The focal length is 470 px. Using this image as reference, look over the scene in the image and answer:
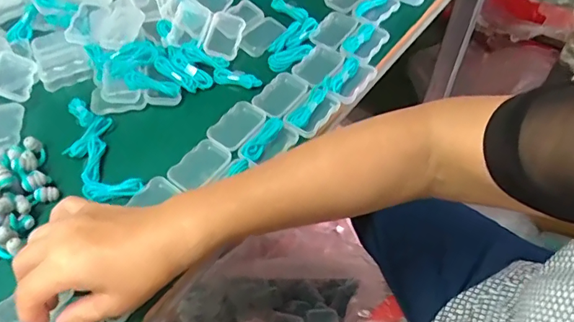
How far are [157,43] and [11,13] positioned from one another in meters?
0.192

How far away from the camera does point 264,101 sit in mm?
494

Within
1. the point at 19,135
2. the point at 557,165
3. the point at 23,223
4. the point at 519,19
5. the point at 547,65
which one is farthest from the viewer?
the point at 547,65

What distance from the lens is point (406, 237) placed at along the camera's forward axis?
58.2 centimetres

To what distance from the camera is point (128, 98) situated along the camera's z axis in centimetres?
47.5

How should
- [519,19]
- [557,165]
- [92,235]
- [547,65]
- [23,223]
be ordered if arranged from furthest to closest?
1. [547,65]
2. [519,19]
3. [23,223]
4. [92,235]
5. [557,165]

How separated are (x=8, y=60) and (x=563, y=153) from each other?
1.697ft

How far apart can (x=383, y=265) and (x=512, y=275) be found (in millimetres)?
200

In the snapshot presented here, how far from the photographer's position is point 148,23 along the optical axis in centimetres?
54.1

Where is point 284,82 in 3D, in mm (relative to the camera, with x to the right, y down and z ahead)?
(-3, -84, 500)

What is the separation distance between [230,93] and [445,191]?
25.3 centimetres

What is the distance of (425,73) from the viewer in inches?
55.74

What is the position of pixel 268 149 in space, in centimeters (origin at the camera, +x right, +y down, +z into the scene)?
(-1.8, -1.1, 45.4)

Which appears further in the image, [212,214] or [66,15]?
[66,15]

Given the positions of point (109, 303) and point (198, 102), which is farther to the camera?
point (198, 102)

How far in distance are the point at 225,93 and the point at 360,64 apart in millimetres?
148

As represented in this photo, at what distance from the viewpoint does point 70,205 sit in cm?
35.3

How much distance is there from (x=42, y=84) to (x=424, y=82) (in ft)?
3.858

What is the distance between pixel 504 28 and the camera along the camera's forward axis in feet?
2.899

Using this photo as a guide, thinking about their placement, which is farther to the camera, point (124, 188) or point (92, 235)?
point (124, 188)

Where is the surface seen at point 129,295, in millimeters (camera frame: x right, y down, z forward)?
(-103, 88, 307)

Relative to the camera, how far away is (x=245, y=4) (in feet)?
1.874

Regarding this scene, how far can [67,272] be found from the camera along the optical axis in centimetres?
29.0
